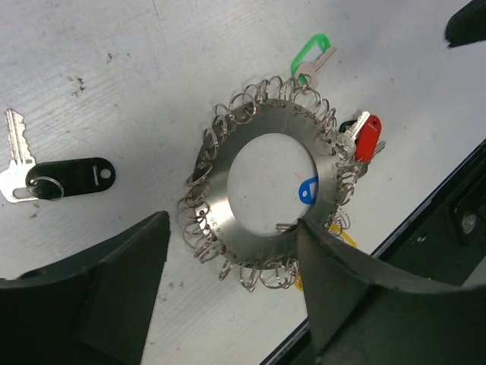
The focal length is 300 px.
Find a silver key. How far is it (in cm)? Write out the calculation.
Position in the image: (12, 178)
Endpoints: (13, 111), (19, 202)
Apparent span = sqrt((19 - 13)^2 + (202 - 111)^2) = 91 px
True span ≈ 5.2 cm
Depth = focal length * true span / apparent span = 300 * 5.2 / 91 = 17.1 cm
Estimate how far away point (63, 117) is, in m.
0.177
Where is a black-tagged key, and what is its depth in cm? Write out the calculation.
Position in the image: (59, 179)
Endpoints: (68, 160), (72, 195)
Apparent span = sqrt((72 - 68)^2 + (195 - 160)^2) = 35 px
True span ≈ 2.1 cm
Depth = focal length * true span / apparent span = 300 * 2.1 / 35 = 18.0 cm
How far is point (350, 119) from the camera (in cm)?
28.0
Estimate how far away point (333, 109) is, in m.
0.265
